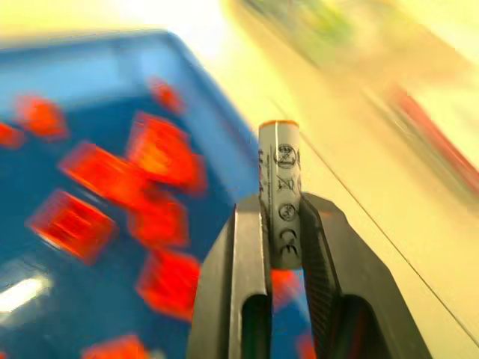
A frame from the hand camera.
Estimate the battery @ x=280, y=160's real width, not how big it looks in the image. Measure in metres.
I'd estimate 0.013 metres.

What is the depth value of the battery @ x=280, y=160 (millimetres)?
Its depth is about 95 millimetres.

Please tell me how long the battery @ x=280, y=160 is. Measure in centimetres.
It comes to about 4.8 centimetres.

